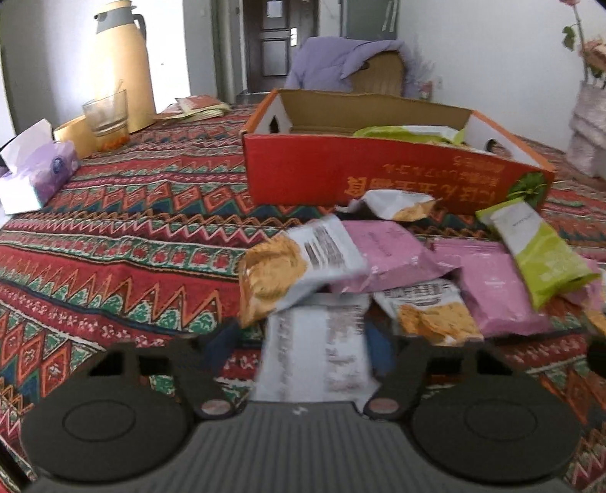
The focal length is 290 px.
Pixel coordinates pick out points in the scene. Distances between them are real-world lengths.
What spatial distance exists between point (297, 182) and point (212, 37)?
11.463 feet

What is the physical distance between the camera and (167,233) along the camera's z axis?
235mm

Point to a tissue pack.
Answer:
[35, 178]

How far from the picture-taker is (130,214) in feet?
0.86

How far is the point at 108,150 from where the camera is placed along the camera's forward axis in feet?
1.35

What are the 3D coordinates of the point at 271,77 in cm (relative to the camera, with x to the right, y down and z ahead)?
(-49.8, -271.7, 404.5)

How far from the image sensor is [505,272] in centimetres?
16.9

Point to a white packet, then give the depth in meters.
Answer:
(316, 355), 0.140 meters

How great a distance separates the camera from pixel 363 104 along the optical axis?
403 millimetres

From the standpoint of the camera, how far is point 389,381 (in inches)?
2.71

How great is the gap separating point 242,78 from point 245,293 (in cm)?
474.8

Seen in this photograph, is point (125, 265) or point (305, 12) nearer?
point (125, 265)

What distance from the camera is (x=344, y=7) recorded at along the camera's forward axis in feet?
6.93

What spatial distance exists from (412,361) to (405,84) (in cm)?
123.1

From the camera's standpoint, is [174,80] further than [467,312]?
Yes

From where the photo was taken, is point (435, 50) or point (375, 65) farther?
point (435, 50)

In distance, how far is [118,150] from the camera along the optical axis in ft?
1.37

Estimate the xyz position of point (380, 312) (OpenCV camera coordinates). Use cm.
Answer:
(4.7, 3.9, 16.5)

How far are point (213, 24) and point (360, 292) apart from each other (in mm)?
3748
